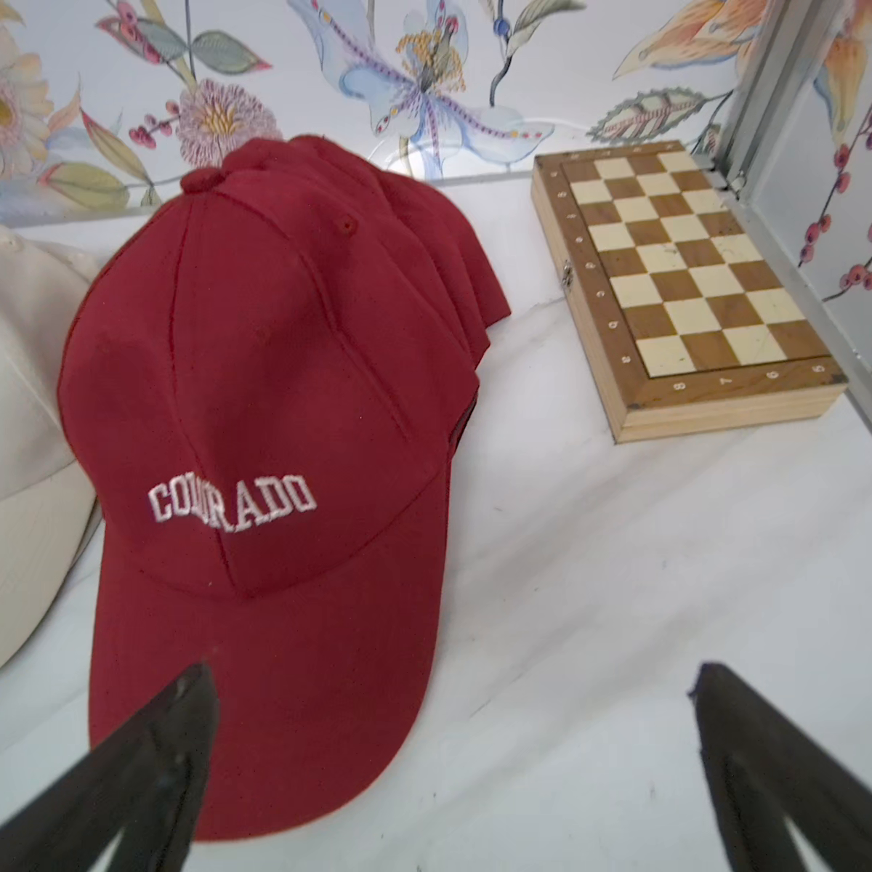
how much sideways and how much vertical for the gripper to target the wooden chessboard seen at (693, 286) 5.8 inches to the right / 0.8 inches up
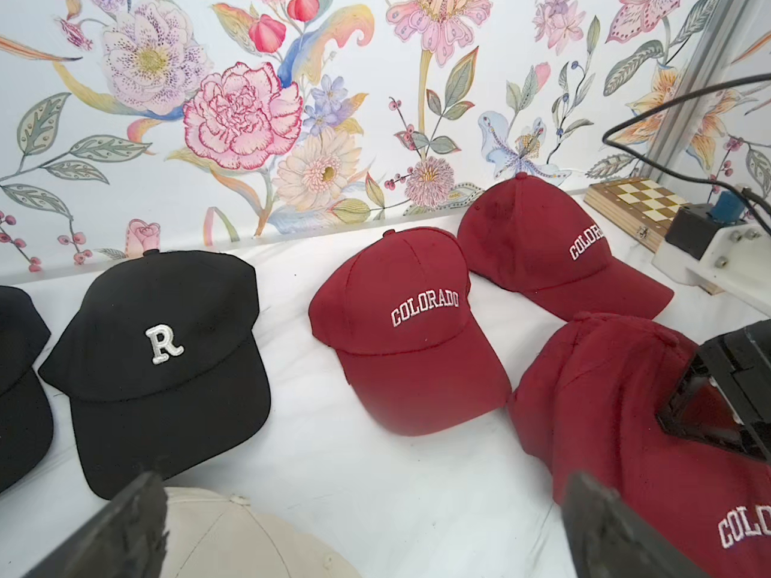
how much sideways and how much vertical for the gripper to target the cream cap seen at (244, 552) 2.7 inches to the left / 5.8 inches down
